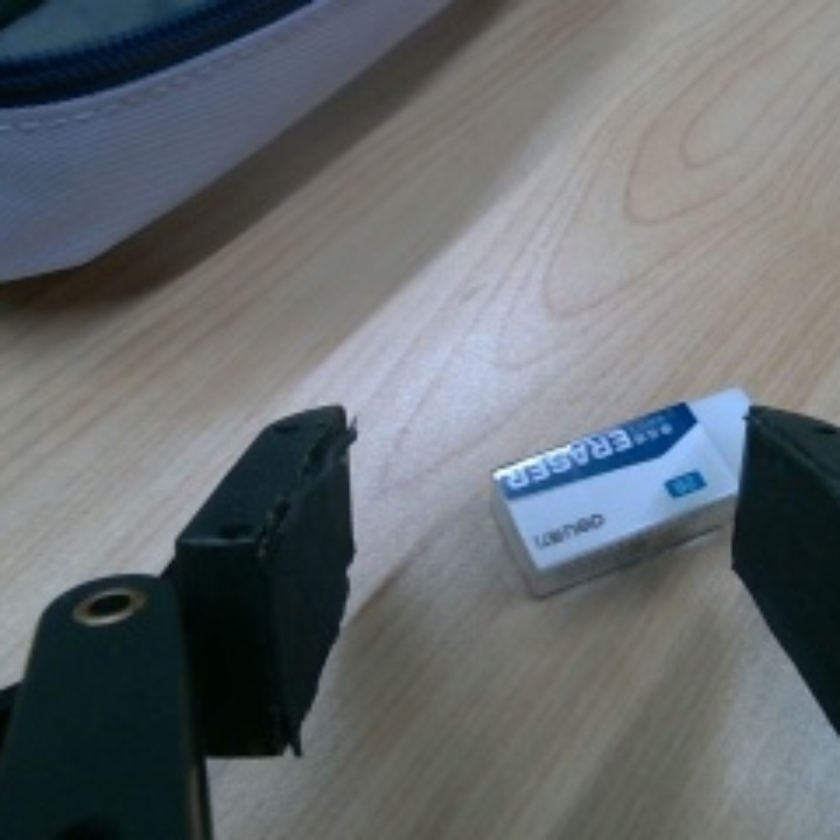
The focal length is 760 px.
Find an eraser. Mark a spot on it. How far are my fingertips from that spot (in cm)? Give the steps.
Where the fingertips would meet: pixel (537, 470), depth ≈ 11.4 cm
Eraser: pixel (621, 488), depth ≈ 11.1 cm
Ahead = object depth - fingertip depth = 11.1 - 11.4 = -0.3 cm
Right of the fingertips ≈ 1.2 cm
Down from the fingertips ≈ 0.2 cm
Distance = sqrt(ahead^2 + right^2 + down^2) = sqrt((-0.3)^2 + 1.2^2 + 0.2^2) = 1.3 cm
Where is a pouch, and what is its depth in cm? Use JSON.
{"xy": [29, 124], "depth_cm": 10.3}
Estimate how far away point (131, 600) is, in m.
0.066
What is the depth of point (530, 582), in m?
0.111
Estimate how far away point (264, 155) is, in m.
0.165
